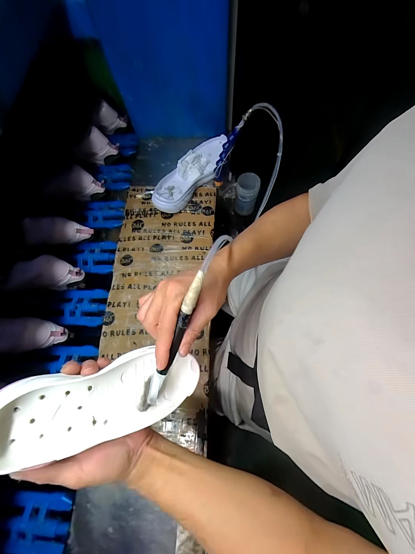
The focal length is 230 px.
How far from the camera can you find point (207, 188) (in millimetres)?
646

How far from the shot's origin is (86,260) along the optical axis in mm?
626

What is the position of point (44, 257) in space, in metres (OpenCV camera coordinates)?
(-0.371, -0.044, 0.519)

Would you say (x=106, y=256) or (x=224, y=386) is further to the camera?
(x=106, y=256)

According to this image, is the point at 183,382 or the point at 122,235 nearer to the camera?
the point at 183,382

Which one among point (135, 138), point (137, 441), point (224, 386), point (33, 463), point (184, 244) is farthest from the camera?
point (135, 138)

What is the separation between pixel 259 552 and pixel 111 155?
900 mm

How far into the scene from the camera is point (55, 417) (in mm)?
239

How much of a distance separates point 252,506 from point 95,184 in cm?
76.4

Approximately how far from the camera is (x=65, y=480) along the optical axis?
0.754 feet

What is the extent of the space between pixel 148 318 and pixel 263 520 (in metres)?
0.25

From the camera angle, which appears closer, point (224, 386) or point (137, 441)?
point (137, 441)

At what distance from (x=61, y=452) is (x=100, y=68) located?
788 millimetres

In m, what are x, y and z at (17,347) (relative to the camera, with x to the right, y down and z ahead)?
(-0.391, 0.144, 0.470)

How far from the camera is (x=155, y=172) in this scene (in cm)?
68.1

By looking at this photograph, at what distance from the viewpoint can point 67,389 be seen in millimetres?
248

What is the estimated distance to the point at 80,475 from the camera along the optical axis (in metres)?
0.23

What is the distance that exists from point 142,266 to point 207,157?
36.7 centimetres

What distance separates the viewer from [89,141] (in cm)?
68.0

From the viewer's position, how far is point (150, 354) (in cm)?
29.9

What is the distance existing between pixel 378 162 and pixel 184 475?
39.1cm

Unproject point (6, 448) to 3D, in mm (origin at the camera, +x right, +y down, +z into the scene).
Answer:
(-187, 159, 212)

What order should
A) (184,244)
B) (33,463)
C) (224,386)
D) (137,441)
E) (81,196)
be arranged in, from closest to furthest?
1. (33,463)
2. (137,441)
3. (224,386)
4. (184,244)
5. (81,196)
